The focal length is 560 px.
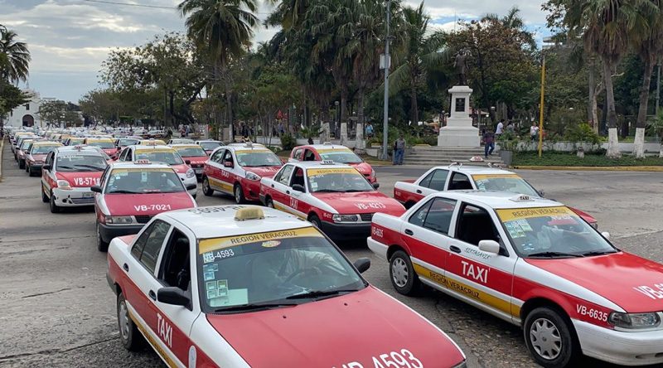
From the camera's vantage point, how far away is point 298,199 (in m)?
11.0

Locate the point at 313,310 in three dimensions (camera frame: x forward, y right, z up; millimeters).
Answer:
(4016, -127, -902)

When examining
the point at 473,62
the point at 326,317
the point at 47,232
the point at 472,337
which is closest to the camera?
the point at 326,317

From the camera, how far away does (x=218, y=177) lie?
54.1ft

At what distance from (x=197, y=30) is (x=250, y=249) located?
115ft

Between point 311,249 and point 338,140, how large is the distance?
3683 cm

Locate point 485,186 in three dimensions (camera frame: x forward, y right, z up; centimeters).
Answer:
(1072, 293, -4)

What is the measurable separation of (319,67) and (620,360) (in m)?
31.6

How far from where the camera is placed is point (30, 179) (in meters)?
23.5

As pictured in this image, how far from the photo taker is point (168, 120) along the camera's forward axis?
221 ft

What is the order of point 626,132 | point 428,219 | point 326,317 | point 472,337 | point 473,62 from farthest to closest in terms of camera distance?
point 626,132 > point 473,62 > point 428,219 > point 472,337 > point 326,317

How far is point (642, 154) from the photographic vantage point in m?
29.6

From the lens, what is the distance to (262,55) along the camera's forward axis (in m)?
54.8

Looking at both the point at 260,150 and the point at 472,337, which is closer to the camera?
the point at 472,337

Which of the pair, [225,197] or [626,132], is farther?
[626,132]

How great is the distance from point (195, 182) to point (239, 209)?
9943 mm

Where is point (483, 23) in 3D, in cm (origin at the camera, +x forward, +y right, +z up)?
(4459, 1205, 1270)

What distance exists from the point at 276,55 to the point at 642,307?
46477 mm

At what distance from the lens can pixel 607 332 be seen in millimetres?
4617

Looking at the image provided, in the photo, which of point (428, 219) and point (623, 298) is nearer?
point (623, 298)

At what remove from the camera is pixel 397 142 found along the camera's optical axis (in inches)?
1162

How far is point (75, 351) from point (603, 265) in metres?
5.27

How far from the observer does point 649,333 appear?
4.59m
